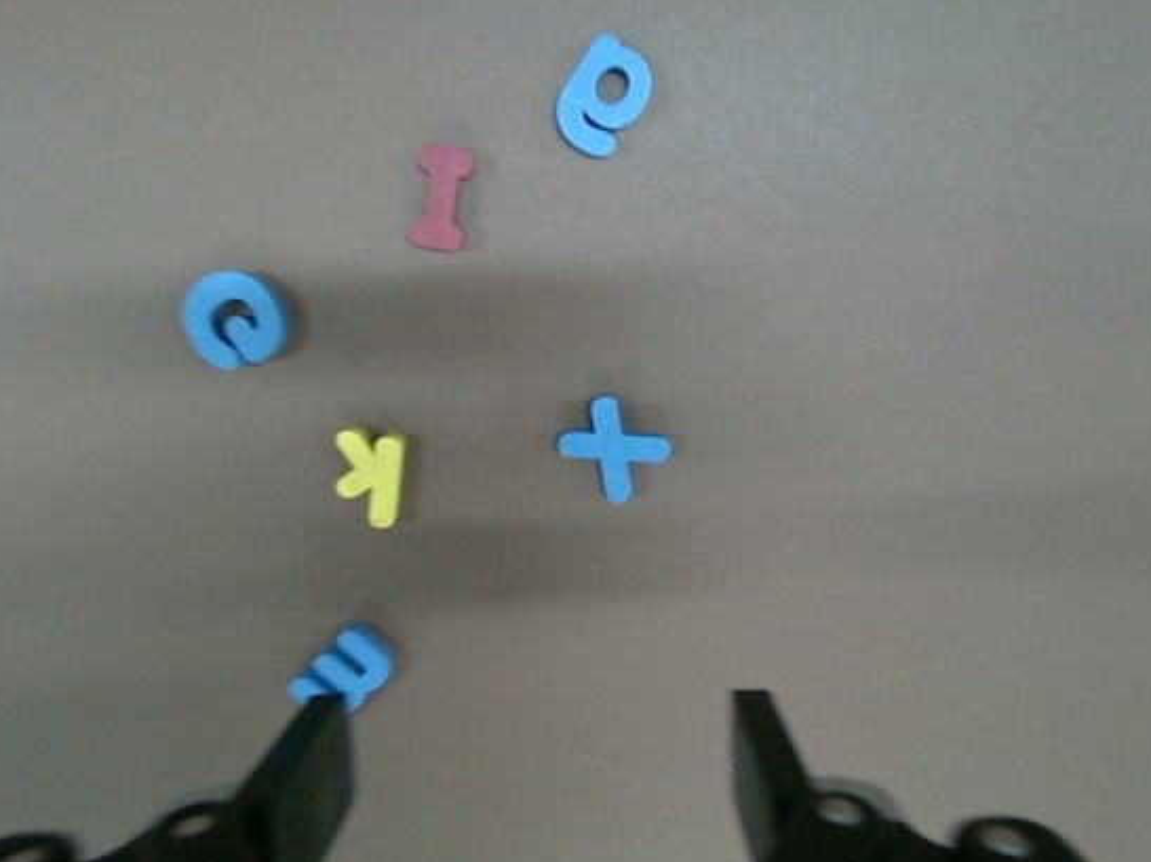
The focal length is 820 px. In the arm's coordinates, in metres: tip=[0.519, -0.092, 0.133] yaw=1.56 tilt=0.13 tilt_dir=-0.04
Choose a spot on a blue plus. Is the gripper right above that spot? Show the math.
Blue plus: pixel (614, 447)
Where the gripper would land: (562, 497)
Offset right in the image: about 0.018 m
Offset up in the image: about 0.020 m
Image right, in the arm's axes = (cos(yaw), sin(yaw)) = (cos(1.56), sin(1.56)) = (0.011, 1.000)
Image up, in the arm's axes = (-sin(yaw), cos(yaw)) = (-1.000, 0.011)
Move = offset right * image right + offset up * image up = 0.018 * (0.011, 1.000) + 0.020 * (-1.000, 0.011) = (-0.020, 0.018) m
New position = tip + move = (0.519, -0.092) + (-0.020, 0.018) = (0.499, -0.074) m
Length of the move = sqrt((-0.020)^2 + 0.018^2) = 0.027 m
Lined up (within 0.02 m)? 0.027 >= 0.02, so no
